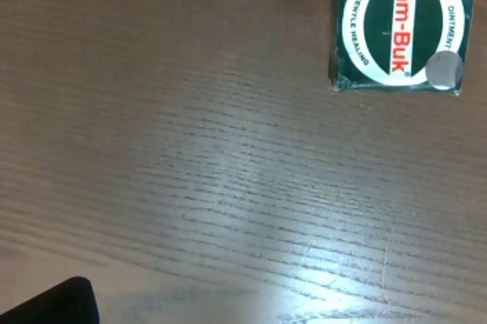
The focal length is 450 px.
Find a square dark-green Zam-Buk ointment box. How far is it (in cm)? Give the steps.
Pixel: (404, 6)
Edge pixels: (337, 16), (470, 25)
Size in the image = √((470 − 337)² + (25 − 16)²) = 133 px
Real size ≈ 5.9 cm
Depth = focal length × real size / size in the image = 450 × 5.9 / 133 = 20.0 cm
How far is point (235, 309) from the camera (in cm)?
27.4
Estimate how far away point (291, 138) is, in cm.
24.3
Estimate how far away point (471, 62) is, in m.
0.229
